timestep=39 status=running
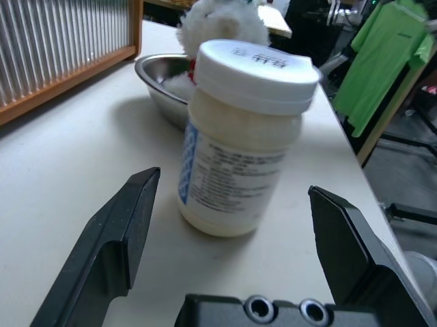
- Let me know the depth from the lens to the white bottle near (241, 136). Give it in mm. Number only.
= 123
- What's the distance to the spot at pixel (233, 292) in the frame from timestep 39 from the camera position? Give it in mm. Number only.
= 141
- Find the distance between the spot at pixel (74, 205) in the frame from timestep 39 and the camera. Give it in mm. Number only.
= 163
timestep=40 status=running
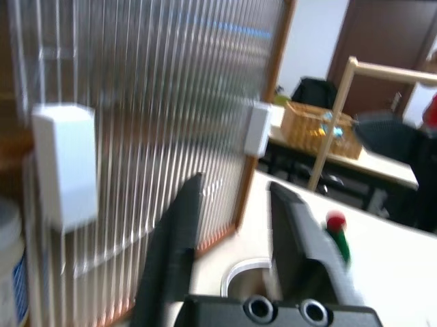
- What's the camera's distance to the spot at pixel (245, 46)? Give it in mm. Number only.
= 233
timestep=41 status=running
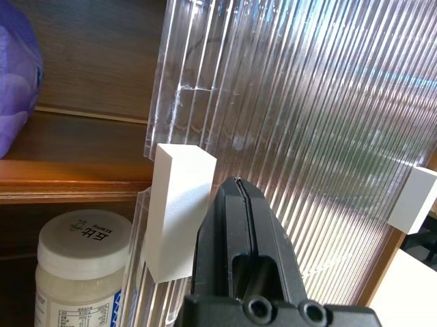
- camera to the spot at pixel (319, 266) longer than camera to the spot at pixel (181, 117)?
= yes
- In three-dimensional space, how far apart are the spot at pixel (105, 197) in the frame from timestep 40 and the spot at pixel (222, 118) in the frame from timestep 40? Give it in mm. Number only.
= 127
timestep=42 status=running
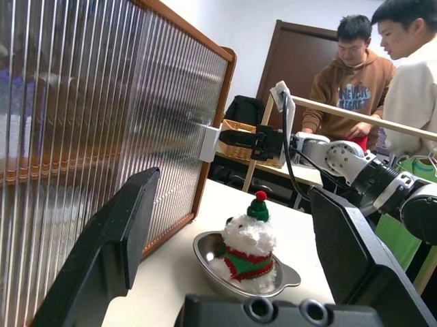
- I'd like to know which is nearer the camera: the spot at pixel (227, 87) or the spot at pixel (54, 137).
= spot at pixel (54, 137)
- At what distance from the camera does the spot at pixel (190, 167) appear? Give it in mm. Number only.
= 417
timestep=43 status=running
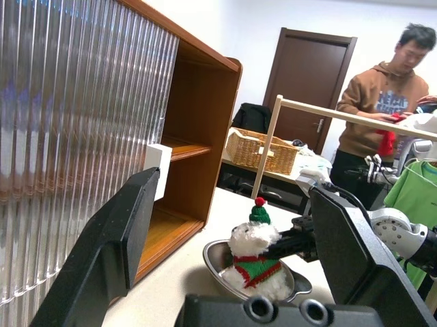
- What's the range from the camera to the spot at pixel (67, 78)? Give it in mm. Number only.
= 169
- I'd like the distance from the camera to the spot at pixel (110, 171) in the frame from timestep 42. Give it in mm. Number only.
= 243
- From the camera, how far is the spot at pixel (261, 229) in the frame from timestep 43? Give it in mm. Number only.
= 382
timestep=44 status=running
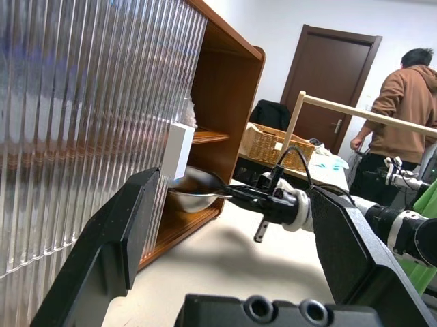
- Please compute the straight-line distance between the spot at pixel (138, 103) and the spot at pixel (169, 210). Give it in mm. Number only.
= 273
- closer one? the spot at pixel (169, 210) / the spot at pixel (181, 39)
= spot at pixel (181, 39)
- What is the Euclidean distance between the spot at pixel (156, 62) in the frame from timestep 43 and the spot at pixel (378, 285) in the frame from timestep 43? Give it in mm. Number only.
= 238
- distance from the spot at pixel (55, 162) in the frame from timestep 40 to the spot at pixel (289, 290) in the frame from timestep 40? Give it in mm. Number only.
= 108
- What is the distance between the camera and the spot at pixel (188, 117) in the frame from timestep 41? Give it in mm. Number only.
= 112
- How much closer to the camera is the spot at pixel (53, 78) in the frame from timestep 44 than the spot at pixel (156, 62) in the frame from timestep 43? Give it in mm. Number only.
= 93
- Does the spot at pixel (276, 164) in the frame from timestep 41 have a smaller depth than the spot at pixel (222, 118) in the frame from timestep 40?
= yes
